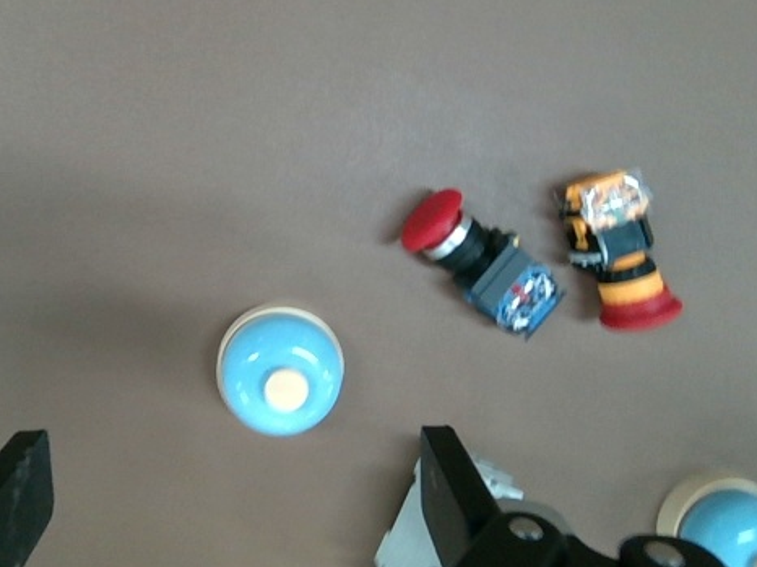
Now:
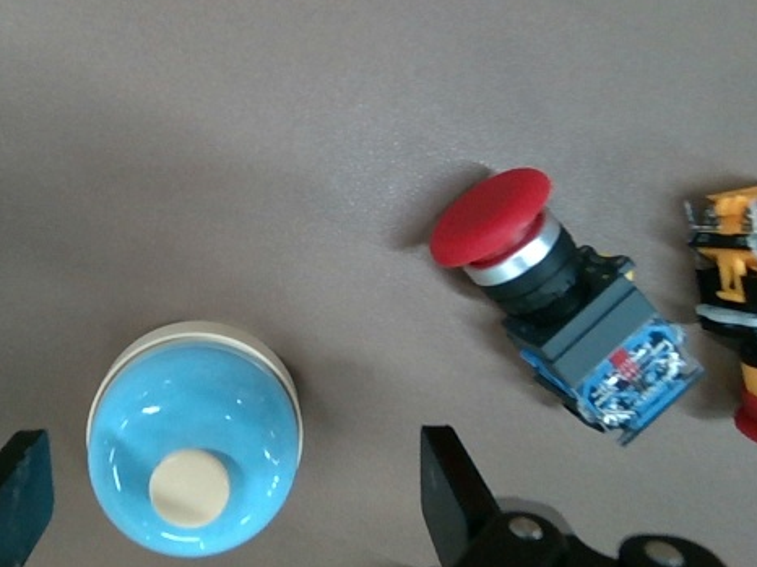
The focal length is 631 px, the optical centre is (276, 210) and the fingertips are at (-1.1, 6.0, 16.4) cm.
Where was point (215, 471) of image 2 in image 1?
[299, 381]
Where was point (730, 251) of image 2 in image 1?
[577, 219]
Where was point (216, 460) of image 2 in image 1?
[299, 376]
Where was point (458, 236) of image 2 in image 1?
[416, 233]
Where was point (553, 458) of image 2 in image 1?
[492, 356]
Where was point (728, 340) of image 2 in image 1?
[587, 271]
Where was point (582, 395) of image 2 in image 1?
[498, 314]
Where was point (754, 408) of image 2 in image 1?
[608, 309]
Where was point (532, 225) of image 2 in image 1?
[455, 221]
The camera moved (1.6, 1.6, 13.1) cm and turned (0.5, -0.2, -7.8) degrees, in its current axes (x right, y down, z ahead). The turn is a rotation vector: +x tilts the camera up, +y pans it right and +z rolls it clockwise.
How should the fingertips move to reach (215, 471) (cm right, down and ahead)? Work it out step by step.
Same point in image 1: (299, 381)
Lens distortion: small
With the camera's turn undone = (299, 381) rotated by (-0.5, 0.2, 7.8) degrees = (277, 389)
Parallax in y = 389 - 471 = -82 px
Pixels from centre = 389 - 210 = 179 px
Depth = (focal length × move down - pixels from centre × move ahead) / parallax = (631 × 1.6 - 179 × 13.1) / (-82) = (1009.6 - 2344.9) / (-82) = -1335.3 / (-82) = 16.3 cm
Right of the camera = (x - centre x) × depth / focal length = (215 - 276) × 16.3 / 631 = -1.6 cm
Down from the camera = (y - centre y) × depth / focal length = (471 - 210) × 16.3 / 631 = 6.7 cm
From the fingertips = (right, down, depth) - fingertips = (-1.6, 6.7, 16.3) - (-1.1, 6.0, 16.4) = (-0.5, 0.7, -0.1) cm
Would the fingertips close on that exact spot? yes
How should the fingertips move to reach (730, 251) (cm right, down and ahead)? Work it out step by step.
Same point in image 1: (577, 219)
Lens distortion: small
With the camera's turn undone = (577, 219) rotated by (-0.5, 0.2, 7.8) degrees = (575, 266)
Parallax in x = 575 - 730 = -155 px
Pixels from centre = 575 - 276 = 299 px
Depth = (focal length × move right - pixels from centre × move ahead) / parallax = (631 × 1.6 - 299 × 13.1) / (-155) = (1009.6 - 3916.9) / (-155) = -2907.3 / (-155) = 18.8 cm
Right of the camera ≈ 13.7 cm
Down from the camera ≈ 1.2 cm
From the fingertips = (right, down, depth) - fingertips = (13.7, 1.2, 18.8) - (-1.1, 6.0, 16.4) = (14.8, -4.8, 2.4) cm
Would the fingertips close on that exact spot? no
